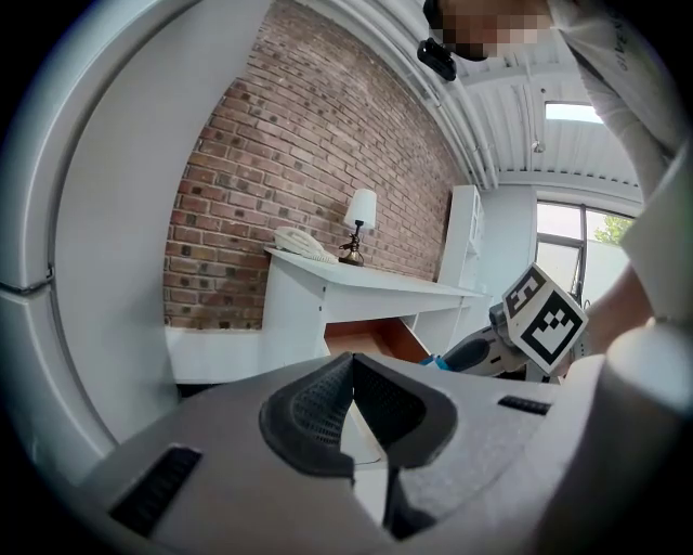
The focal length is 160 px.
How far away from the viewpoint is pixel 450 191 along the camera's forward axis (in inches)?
65.88

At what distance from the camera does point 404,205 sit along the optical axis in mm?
1162

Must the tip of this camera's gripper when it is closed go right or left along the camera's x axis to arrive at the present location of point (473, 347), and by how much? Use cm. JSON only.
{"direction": "right", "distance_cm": 16.5}

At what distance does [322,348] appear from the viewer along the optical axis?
262mm

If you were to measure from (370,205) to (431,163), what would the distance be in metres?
1.176

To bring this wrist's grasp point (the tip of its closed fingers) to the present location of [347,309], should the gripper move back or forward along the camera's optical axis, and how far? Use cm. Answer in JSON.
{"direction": "forward", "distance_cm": 16.7}

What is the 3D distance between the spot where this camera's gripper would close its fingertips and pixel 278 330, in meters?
0.394

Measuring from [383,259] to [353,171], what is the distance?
0.603m

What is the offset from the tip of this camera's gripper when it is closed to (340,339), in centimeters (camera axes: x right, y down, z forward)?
(-2.9, 11.9, 31.6)

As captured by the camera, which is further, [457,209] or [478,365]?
[457,209]

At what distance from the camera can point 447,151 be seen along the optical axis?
59.12 inches

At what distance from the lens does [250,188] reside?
0.557m

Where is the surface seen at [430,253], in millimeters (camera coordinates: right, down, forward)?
(847, -240, 1577)

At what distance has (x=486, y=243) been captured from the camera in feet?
7.020

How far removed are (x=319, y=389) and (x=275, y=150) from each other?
837mm

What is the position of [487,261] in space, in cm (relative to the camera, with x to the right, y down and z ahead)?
(219.6, -23.0, 211.4)

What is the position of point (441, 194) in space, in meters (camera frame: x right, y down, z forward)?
(1.000, -0.882, 1.516)

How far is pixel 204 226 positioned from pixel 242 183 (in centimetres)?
22.1

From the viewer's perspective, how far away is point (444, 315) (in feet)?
2.674

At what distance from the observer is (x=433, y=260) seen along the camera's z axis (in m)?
1.656

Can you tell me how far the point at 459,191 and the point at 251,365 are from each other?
92.92 inches

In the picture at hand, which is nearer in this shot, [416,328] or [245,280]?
[245,280]

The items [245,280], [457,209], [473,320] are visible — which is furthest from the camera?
[457,209]

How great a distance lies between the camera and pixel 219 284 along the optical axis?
56.2 cm

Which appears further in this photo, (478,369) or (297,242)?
(297,242)

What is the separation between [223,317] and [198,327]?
12.1 centimetres

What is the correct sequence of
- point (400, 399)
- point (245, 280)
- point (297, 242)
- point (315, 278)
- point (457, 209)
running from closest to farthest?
point (400, 399) < point (315, 278) < point (297, 242) < point (245, 280) < point (457, 209)
